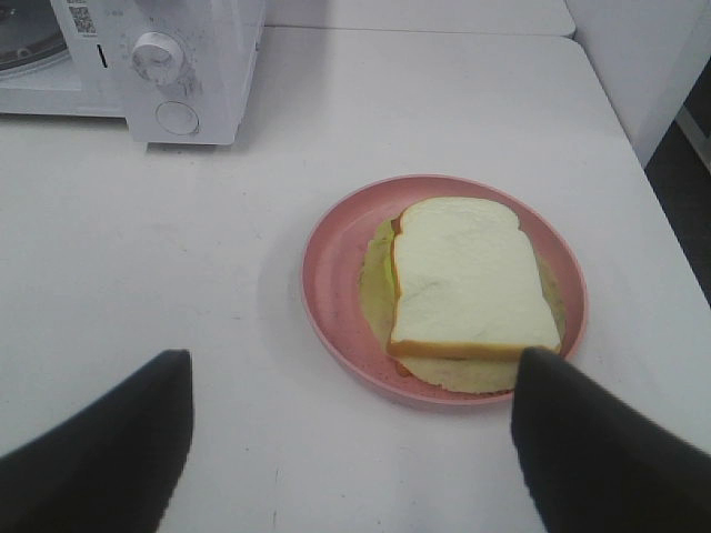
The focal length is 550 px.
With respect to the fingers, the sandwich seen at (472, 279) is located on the right.
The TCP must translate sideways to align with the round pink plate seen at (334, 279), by 0.4 inches left.
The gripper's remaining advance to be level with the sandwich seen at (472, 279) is 9.5 inches.
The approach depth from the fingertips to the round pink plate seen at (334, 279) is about 11.4 inches.
